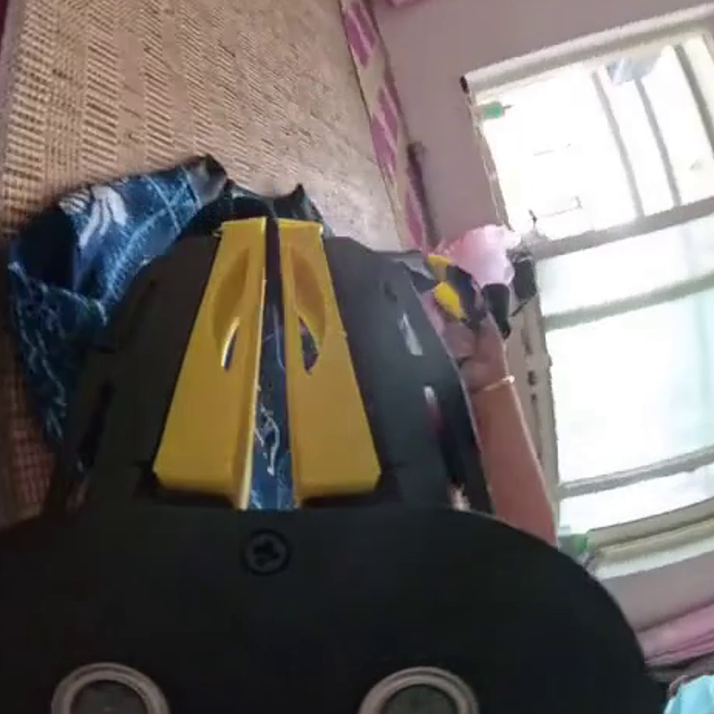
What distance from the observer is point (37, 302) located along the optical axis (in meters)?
0.22

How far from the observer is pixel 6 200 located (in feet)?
0.67

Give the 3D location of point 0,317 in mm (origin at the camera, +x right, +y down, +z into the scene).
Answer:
(-210, -9, 208)

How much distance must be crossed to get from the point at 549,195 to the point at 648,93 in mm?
793

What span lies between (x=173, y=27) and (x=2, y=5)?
0.24m

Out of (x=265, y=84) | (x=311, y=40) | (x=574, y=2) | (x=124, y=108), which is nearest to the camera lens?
(x=124, y=108)

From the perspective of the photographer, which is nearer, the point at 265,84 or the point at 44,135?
the point at 44,135

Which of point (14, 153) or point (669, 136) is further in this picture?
point (669, 136)

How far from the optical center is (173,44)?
37.0 centimetres

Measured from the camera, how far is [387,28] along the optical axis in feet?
5.85

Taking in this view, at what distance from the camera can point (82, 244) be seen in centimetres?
25.0

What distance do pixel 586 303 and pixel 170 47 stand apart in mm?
2060

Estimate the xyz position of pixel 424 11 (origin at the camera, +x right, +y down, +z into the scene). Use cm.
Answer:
(41.0, -165.8, 171.8)

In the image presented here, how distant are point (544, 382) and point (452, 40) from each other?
1650 mm

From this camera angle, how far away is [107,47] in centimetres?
27.8

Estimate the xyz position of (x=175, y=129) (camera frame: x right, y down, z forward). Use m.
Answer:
(-0.181, -0.222, 0.370)

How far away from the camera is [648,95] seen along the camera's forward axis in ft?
5.64

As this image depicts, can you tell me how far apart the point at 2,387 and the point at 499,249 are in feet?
4.75

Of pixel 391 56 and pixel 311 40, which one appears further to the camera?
pixel 391 56

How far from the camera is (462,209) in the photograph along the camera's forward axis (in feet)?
6.00

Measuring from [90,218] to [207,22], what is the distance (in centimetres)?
38.8

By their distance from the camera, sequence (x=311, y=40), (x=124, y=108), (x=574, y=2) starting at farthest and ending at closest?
(x=574, y=2) > (x=311, y=40) > (x=124, y=108)

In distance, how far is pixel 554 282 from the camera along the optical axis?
78.07 inches
